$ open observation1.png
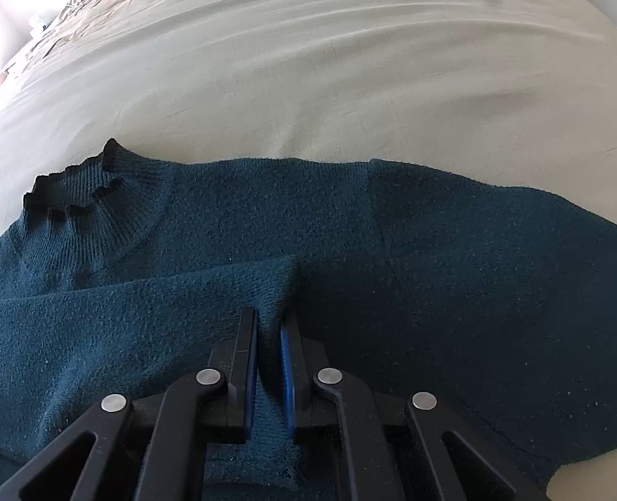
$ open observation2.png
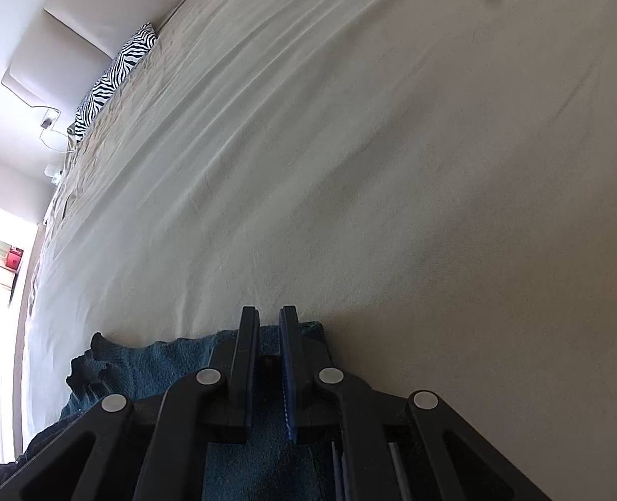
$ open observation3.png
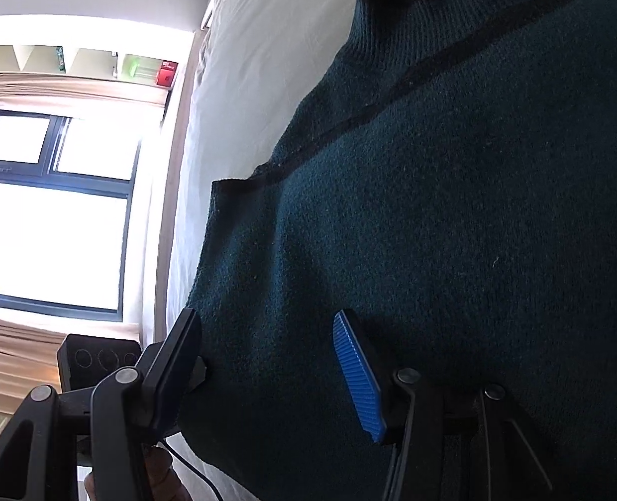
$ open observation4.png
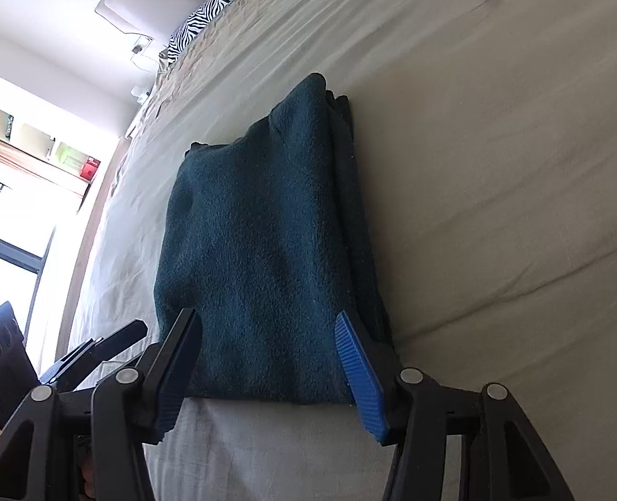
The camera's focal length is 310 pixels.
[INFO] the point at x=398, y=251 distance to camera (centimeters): 17.3
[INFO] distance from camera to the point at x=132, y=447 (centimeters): 4.9
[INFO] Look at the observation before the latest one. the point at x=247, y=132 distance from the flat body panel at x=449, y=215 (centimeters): 26.1
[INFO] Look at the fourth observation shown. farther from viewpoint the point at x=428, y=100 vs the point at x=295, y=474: point at x=428, y=100
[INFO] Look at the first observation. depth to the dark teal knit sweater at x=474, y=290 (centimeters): 11.7
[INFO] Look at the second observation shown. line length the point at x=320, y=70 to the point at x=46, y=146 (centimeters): 211.3
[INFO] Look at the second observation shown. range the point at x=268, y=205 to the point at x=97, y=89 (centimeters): 138.1
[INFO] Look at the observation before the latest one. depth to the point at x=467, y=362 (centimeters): 9.1
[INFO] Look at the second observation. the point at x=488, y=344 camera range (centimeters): 10.4
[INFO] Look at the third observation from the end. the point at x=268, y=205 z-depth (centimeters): 19.8
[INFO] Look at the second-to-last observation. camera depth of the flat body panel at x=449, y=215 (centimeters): 10.3
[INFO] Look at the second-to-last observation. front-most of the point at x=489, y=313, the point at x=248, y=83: point at x=489, y=313
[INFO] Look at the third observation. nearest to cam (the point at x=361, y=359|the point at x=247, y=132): point at x=361, y=359
